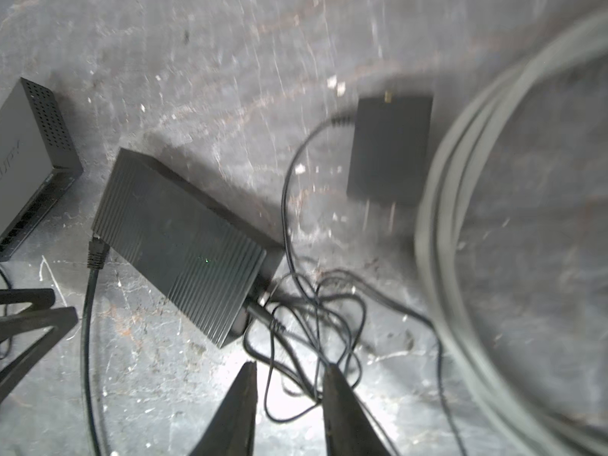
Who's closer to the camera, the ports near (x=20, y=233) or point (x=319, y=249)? Pretty sure it's point (x=319, y=249).
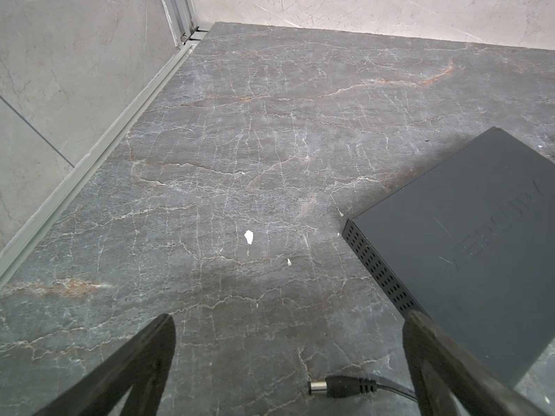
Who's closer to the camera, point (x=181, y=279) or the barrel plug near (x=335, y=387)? Pretty sure it's the barrel plug near (x=335, y=387).
